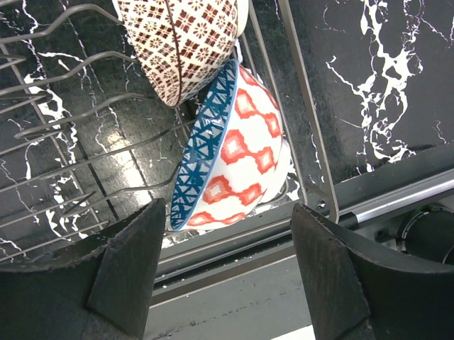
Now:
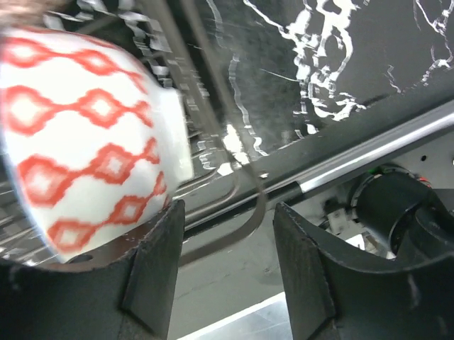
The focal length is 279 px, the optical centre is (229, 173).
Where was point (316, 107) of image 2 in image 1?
[375, 150]
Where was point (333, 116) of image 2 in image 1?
[388, 158]
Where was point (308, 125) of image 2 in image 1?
[367, 164]
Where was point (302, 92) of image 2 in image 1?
[365, 137]
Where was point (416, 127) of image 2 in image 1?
out of view
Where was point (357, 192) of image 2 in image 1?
[408, 225]
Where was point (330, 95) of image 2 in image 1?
[387, 141]
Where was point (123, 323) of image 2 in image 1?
on the gripper
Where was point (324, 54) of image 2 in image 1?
[384, 108]
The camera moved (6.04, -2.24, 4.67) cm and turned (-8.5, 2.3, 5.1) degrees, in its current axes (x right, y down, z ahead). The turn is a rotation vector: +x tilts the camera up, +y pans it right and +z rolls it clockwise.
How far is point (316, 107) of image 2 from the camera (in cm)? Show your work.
In image 1: (375, 150)
Lens distortion: small
Without the rotation = (375, 150) rotated by (8.5, -2.3, -5.1) degrees = (360, 96)
Parallax in x = 360 − 316 = 44 px
Pixels from centre = 360 − 229 = 131 px
Depth = (focal length × move right − pixels from centre × move ahead) / parallax = (279 × 6.04 − 131 × 4.67) / 44 = (1685.16 − 611.77) / 44 = 1073.39 / 44 = 24.4 cm
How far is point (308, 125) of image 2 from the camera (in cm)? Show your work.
In image 1: (367, 164)
Lens distortion: small
Without the rotation = (367, 164) rotated by (8.5, -2.3, -5.1) degrees = (353, 111)
Parallax in x = 353 − 308 = 45 px
Pixels from centre = 353 − 229 = 124 px
Depth = (focal length × move right − pixels from centre × move ahead) / parallax = (279 × 6.04 − 124 × 4.67) / 45 = (1685.16 − 579.08) / 45 = 1106.08 / 45 = 24.6 cm
